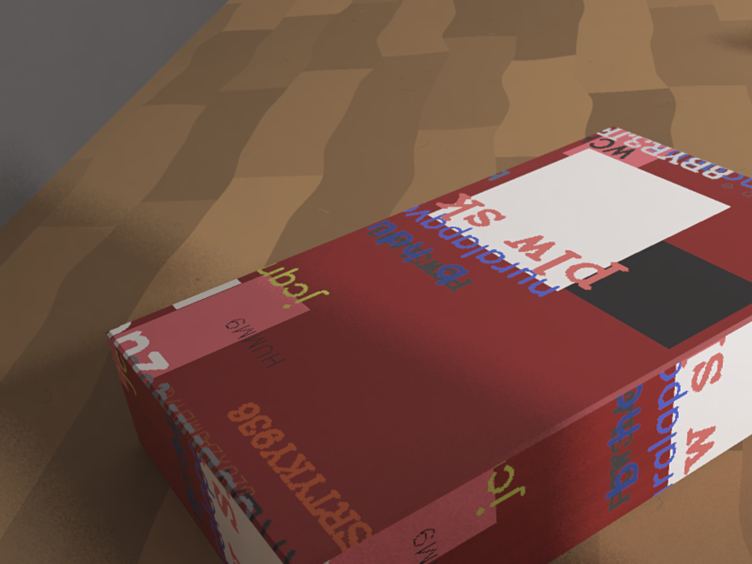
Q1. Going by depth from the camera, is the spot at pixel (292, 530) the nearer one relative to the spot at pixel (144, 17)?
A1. Yes

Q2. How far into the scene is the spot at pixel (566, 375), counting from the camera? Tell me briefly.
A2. Around 193 mm.

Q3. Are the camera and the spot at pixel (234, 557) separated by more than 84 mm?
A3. Yes

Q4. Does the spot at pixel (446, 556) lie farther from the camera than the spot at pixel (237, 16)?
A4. No

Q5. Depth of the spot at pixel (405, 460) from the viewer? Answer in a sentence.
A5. The depth is 177 mm.

